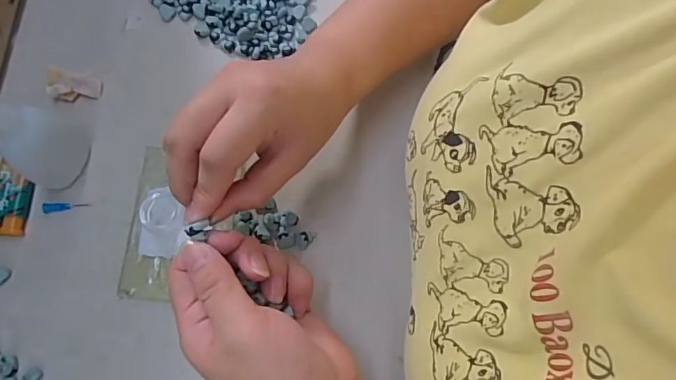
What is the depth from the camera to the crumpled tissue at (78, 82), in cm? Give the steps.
Edges: (47, 81), (102, 91)
Actual span across the view ≈ 4.2 cm
Span in the image = √((102 - 47)² + (91 - 81)²) = 56 px
Focal length ≈ 470 px
Distance = focal length · actual span / span in the image = 470 · 4.2 / 56 = 35.2 cm
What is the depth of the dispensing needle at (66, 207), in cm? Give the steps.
Edges: (41, 205), (90, 205)
Actual span across the view ≈ 3.4 cm
Span in the image = 90 - 41 = 49 px
Distance = focal length · actual span / span in the image = 470 · 3.4 / 49 = 32.6 cm
